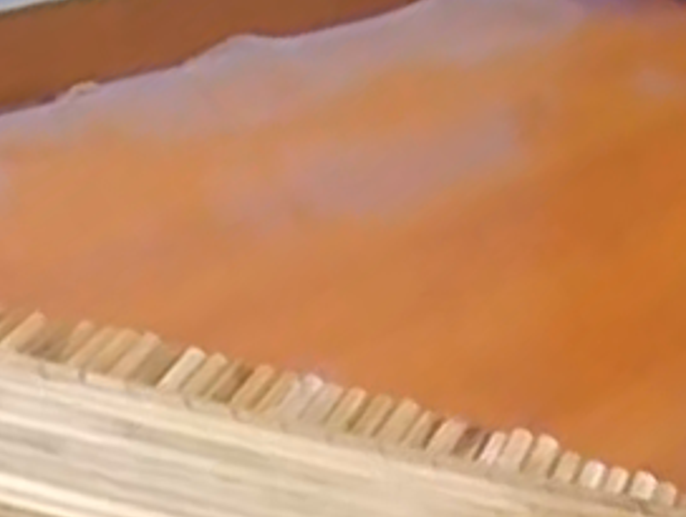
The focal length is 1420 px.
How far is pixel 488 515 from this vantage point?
0.522m

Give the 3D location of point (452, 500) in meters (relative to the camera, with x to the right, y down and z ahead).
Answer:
(0.041, 0.091, 0.528)

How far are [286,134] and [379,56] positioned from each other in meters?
0.097

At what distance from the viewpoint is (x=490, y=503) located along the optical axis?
1.732 ft

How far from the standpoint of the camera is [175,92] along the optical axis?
2.751 ft

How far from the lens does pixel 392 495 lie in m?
0.529

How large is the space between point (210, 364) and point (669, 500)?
0.655 feet

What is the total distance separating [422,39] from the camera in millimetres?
915

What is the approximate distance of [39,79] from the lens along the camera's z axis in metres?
1.859

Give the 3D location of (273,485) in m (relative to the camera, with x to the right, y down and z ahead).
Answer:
(-0.026, 0.085, 0.535)

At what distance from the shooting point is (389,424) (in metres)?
0.569

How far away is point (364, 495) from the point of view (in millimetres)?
530

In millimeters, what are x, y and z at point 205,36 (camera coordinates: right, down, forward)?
(-174, -284, 1873)

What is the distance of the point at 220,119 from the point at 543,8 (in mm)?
263

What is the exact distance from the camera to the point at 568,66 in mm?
925
